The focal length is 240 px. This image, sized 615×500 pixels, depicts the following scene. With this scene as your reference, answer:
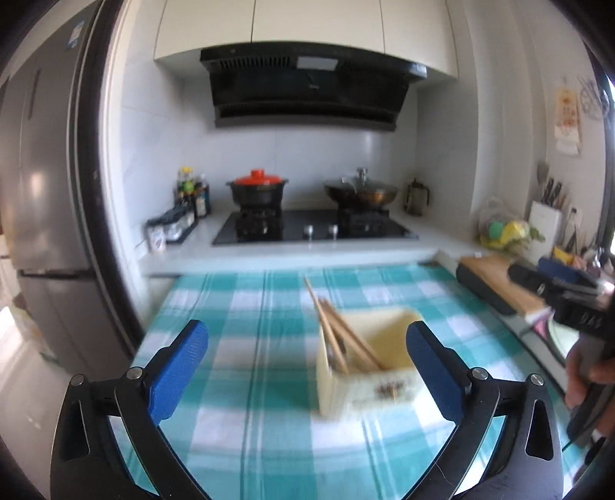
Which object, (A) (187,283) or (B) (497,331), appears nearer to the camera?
(B) (497,331)

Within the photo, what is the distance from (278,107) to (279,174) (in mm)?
347

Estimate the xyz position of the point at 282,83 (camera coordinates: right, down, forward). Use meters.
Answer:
(-0.097, -0.721, 0.808)

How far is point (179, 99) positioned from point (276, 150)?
1.881ft

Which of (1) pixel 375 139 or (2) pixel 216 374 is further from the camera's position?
(1) pixel 375 139

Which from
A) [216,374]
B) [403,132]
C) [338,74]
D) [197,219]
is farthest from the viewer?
[403,132]

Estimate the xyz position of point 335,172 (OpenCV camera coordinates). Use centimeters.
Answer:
(15.5, -42.4, 117.5)

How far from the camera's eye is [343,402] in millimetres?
257

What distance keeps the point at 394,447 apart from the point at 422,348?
0.290 metres

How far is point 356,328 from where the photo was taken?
35.1 centimetres

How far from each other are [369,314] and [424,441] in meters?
0.231

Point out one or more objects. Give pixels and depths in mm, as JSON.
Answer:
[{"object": "cloth", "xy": [238, 308], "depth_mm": 547}]

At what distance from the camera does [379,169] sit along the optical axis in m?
1.187

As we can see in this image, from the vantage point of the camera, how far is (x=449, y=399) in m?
0.063

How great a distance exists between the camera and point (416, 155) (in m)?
1.157

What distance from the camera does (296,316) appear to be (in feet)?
1.734

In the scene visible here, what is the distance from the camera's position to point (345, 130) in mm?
1088

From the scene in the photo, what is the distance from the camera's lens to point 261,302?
1.879ft
